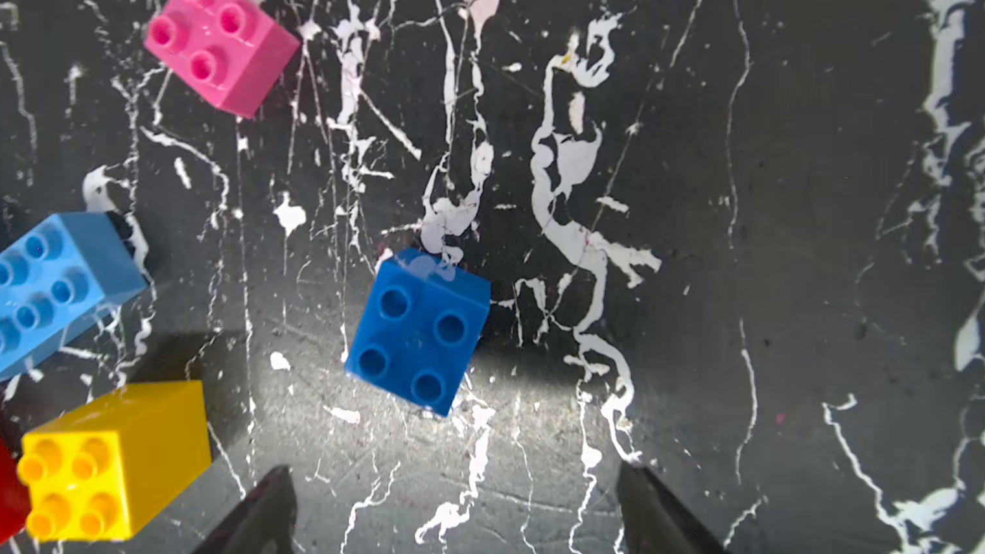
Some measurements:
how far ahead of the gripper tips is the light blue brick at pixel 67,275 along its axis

6 centimetres

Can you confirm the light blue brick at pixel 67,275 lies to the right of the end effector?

no

